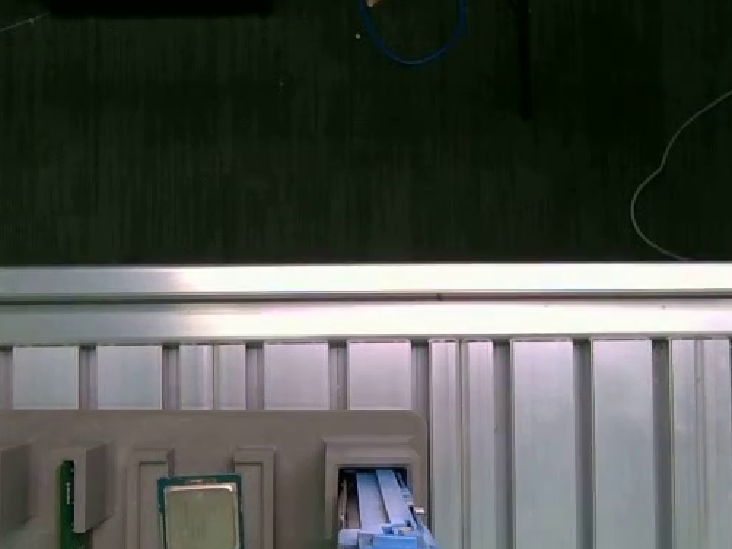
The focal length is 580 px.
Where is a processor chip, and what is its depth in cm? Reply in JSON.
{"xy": [200, 507], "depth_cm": 25.4}
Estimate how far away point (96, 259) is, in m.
1.081
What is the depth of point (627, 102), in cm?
113.6
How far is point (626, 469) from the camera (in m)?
0.282
